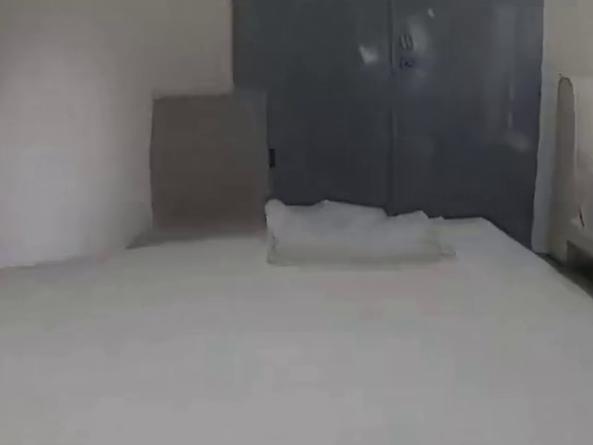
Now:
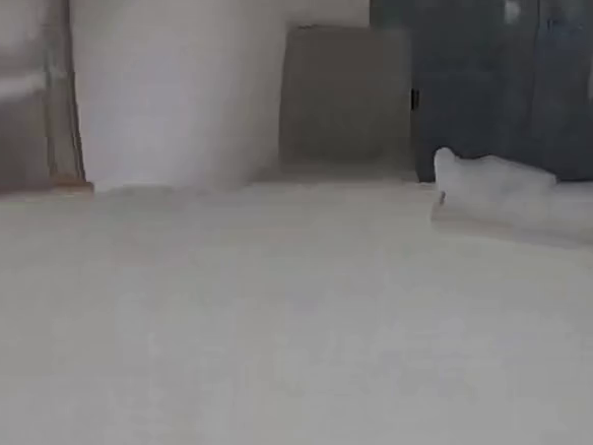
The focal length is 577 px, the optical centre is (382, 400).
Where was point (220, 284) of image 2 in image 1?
[91, 333]
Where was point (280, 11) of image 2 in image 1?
[147, 84]
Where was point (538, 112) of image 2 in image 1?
[399, 151]
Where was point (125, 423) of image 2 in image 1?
[17, 435]
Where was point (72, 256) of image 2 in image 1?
out of view
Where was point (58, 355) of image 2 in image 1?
out of view
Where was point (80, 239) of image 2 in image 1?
out of view
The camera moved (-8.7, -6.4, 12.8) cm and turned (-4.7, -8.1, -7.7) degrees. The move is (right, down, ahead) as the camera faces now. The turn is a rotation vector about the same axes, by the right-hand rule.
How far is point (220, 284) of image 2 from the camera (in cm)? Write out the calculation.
Same point in image 1: (91, 333)
Lens distortion: too large to triangulate
Depth by eye ≈ 58.3 cm
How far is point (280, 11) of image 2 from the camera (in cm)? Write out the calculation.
Same point in image 1: (147, 84)
Lens distortion: too large to triangulate
Depth by eye ≈ 202.6 cm
